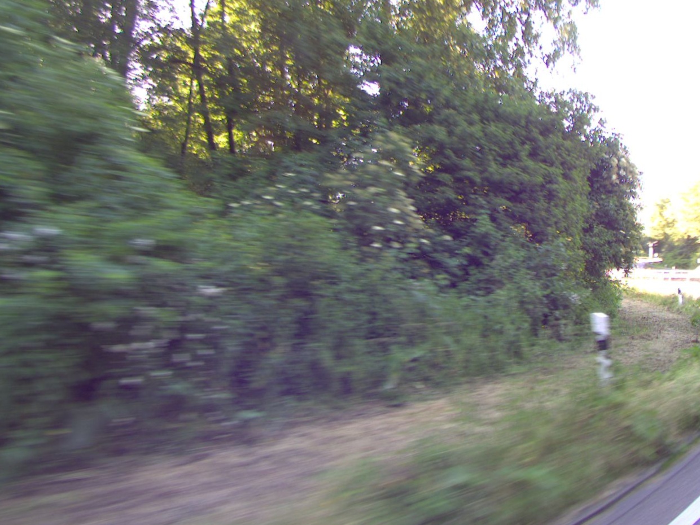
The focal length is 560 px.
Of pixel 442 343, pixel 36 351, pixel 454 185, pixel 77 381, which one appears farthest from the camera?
pixel 454 185

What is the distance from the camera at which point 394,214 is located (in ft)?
33.7

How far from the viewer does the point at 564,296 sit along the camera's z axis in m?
12.2

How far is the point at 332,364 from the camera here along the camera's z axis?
23.9ft

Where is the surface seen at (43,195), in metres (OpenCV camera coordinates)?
(-3.39, -0.72, 6.75)

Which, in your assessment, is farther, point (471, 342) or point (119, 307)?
point (471, 342)

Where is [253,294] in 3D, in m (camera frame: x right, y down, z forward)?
(-1.16, 0.38, 7.01)

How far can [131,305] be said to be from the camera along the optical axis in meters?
5.56

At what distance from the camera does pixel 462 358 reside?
8665 mm

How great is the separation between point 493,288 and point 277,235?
16.5ft

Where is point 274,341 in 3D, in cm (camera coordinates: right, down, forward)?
(-93, 96, 722)

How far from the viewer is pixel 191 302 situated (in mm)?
6335

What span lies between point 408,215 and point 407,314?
2635mm

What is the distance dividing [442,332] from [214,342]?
364 cm

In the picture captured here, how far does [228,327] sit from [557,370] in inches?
226

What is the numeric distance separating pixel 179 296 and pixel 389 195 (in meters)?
5.01

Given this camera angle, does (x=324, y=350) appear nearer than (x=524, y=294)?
Yes

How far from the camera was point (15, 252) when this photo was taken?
562 cm

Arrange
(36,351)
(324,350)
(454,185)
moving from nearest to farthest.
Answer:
1. (36,351)
2. (324,350)
3. (454,185)

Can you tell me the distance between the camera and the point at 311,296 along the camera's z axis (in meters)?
8.34

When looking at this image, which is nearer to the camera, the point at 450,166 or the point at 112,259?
the point at 112,259

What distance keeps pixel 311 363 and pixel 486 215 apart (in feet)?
18.7

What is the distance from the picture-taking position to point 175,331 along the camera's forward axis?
628 centimetres
